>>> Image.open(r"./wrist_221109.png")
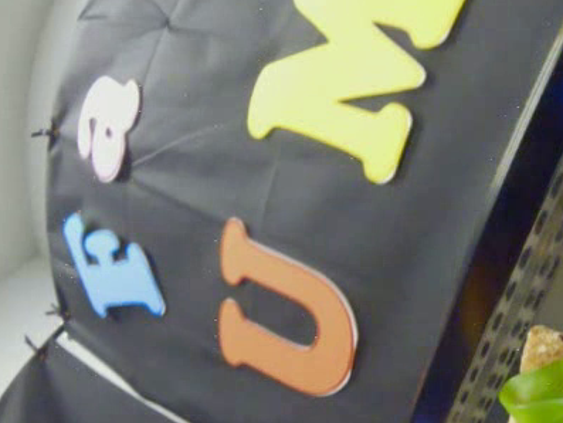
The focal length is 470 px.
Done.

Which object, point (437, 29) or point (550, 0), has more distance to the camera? point (437, 29)
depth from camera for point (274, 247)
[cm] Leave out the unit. 76.8
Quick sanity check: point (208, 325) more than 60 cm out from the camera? Yes
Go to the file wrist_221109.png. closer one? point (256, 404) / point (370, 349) point (370, 349)
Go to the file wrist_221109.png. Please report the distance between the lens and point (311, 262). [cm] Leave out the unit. 73.6
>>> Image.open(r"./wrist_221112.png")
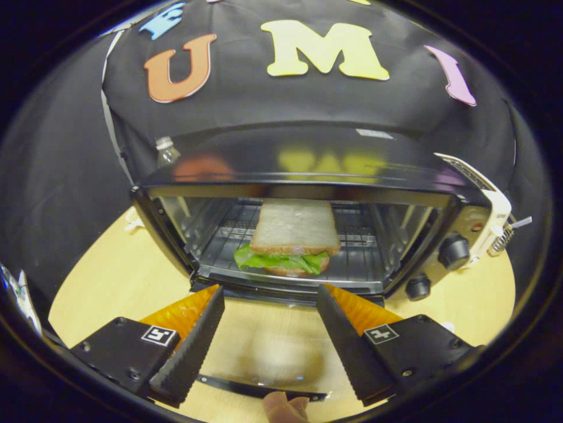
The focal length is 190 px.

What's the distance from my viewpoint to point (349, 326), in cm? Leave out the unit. 8.0
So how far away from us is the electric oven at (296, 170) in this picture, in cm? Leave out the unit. 14.2
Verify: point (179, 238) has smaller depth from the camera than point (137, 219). Yes
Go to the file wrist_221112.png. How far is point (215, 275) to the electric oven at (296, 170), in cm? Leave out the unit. 19.1
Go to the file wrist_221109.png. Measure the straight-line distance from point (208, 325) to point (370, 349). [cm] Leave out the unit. 35.0
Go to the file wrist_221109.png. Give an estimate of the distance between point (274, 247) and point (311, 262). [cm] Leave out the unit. 7.3
